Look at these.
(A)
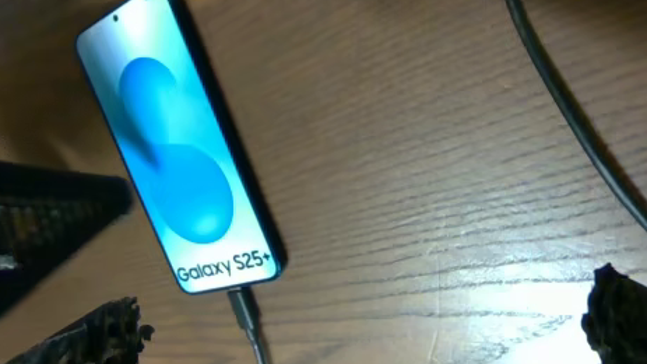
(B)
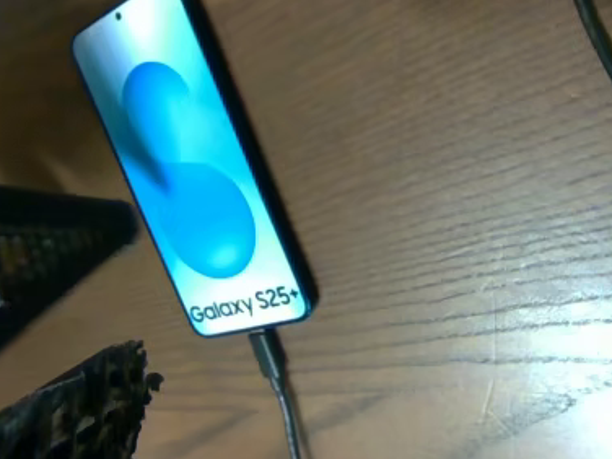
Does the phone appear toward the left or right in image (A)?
left
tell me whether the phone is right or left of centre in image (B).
left
